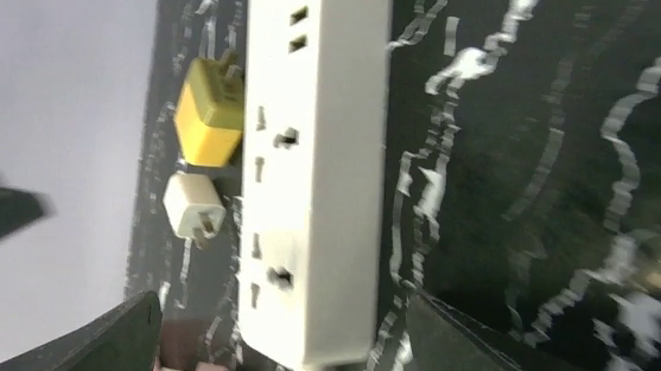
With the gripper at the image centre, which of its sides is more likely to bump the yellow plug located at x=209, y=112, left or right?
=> left
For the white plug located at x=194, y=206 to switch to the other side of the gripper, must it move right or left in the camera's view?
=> right
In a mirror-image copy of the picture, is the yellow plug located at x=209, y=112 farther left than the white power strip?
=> no
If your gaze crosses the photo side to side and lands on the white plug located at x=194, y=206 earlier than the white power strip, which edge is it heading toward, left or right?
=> right
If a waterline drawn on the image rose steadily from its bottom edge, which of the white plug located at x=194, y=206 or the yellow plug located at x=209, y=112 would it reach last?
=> the yellow plug
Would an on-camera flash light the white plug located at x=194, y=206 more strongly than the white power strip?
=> no
